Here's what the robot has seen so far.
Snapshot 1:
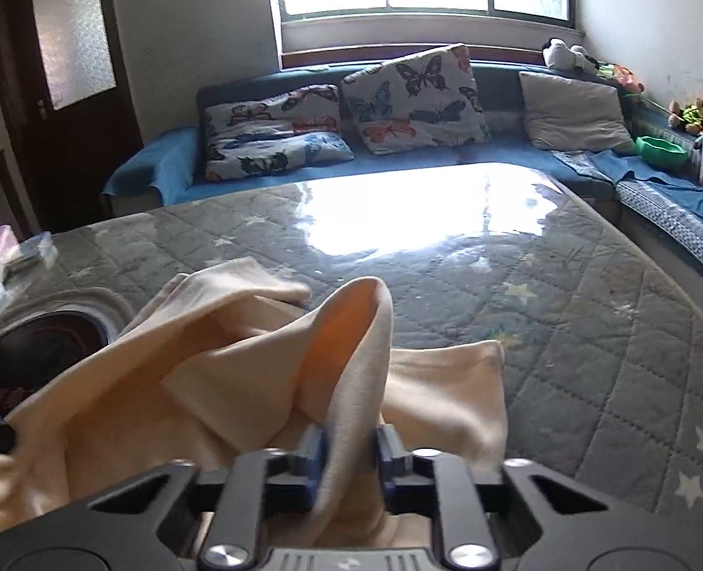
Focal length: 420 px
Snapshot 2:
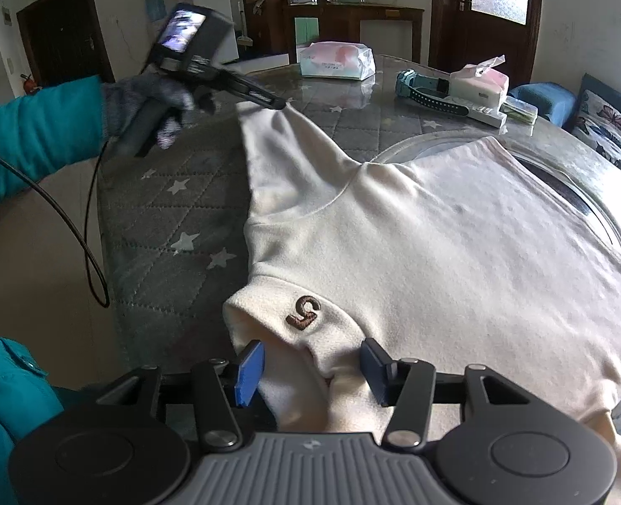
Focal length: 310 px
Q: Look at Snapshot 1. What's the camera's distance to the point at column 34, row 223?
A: 2.1 m
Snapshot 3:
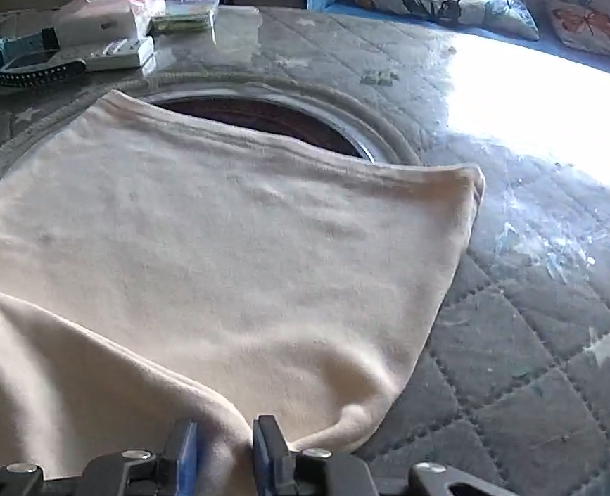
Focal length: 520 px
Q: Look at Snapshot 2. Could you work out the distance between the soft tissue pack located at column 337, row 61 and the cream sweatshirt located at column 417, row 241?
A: 0.4 m
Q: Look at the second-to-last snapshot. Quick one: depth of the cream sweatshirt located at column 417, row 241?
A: 0.2 m
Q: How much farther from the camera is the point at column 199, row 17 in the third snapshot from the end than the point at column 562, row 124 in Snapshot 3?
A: 1.3 m
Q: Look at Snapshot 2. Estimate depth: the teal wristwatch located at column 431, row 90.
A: 0.4 m
